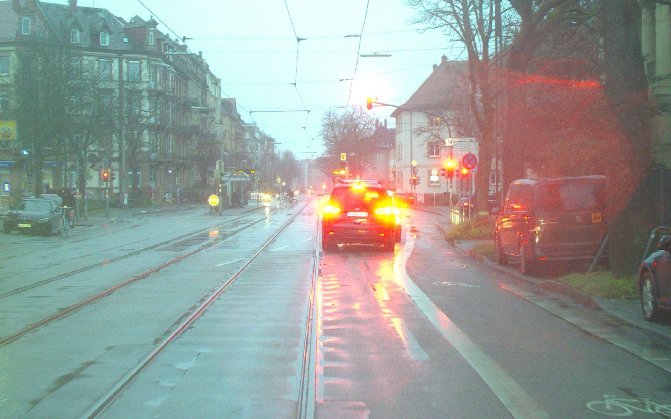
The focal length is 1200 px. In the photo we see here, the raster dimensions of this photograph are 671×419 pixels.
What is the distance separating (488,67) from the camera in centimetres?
4042

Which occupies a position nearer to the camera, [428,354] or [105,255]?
[428,354]

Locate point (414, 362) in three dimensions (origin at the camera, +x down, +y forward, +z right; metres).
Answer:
(1.41, 10.78, 0.73)

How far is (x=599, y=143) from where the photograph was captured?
134 feet

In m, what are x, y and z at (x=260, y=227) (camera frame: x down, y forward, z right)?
(1.33, 72.51, -4.42)

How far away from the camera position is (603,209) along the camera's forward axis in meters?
22.1

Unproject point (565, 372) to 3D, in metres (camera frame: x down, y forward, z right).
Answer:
(1.45, 10.42, 2.02)

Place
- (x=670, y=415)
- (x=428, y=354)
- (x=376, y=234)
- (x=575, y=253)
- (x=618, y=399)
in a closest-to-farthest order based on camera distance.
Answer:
(x=670, y=415), (x=618, y=399), (x=428, y=354), (x=575, y=253), (x=376, y=234)

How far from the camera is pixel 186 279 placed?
2016 centimetres

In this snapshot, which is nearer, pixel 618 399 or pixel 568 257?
pixel 618 399

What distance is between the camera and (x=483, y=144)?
1890 inches

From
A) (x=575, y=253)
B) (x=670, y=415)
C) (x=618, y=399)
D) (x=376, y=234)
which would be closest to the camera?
(x=670, y=415)

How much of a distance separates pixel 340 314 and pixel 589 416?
22.1 feet

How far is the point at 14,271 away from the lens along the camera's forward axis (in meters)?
20.4

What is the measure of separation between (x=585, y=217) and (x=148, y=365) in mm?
13301

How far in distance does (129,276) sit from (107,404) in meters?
12.4

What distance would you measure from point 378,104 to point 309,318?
46.2m

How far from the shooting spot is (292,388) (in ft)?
30.5

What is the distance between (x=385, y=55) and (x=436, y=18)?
2112 centimetres

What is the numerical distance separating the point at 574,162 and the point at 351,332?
94.4ft

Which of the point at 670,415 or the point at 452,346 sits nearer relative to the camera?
the point at 670,415

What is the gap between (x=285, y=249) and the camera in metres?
30.6

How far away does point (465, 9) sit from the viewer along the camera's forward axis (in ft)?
129
